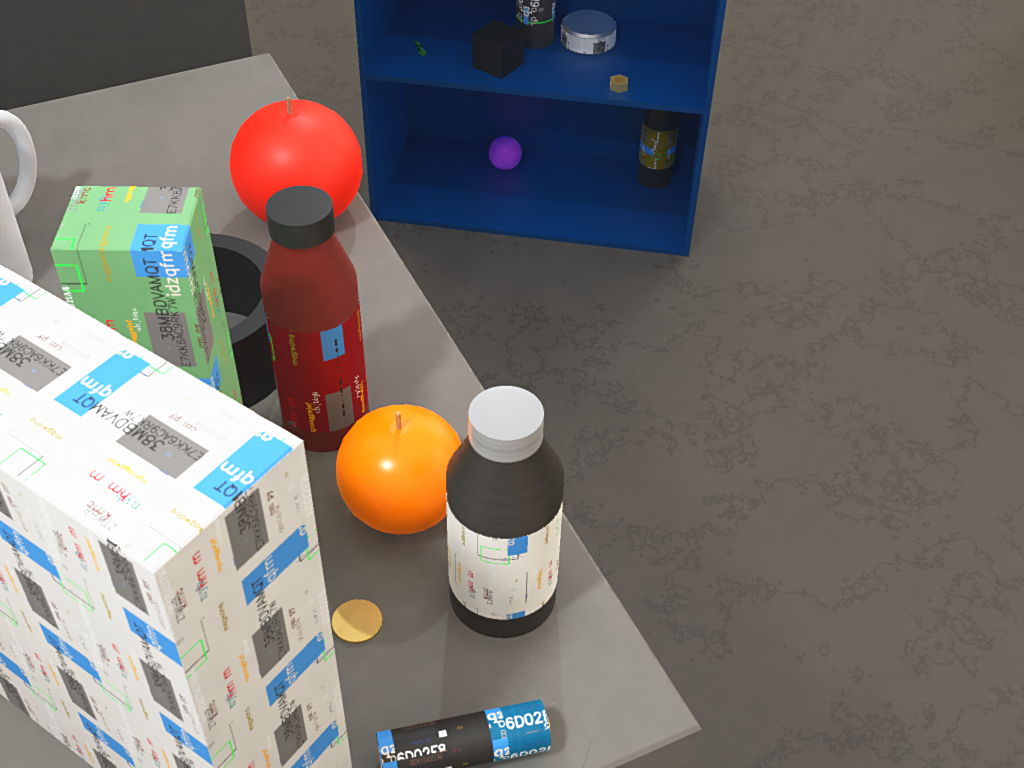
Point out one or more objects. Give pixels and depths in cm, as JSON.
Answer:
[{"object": "bottle", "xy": [313, 320], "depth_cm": 58.4}]

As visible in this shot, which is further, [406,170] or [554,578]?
[406,170]

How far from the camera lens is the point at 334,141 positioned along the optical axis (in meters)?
0.736

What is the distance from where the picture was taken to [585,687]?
21.77 inches

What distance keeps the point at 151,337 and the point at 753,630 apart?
46.31 inches

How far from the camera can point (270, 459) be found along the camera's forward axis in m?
0.369

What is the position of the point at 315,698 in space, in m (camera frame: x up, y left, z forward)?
(-0.114, 0.071, 0.459)

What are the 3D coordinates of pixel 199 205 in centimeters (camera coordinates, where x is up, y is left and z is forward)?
(6.8, 11.9, 48.1)

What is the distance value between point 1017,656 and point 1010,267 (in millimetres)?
755

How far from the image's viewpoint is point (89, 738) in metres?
0.496

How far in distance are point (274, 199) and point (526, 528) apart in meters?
0.188

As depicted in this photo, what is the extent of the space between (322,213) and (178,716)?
240mm

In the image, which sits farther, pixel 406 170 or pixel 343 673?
pixel 406 170

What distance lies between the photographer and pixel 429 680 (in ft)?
1.818

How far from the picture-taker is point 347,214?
0.788 m

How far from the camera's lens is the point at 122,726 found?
17.92 inches

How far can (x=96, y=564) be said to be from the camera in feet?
1.197

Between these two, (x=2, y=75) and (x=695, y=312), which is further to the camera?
(x=695, y=312)
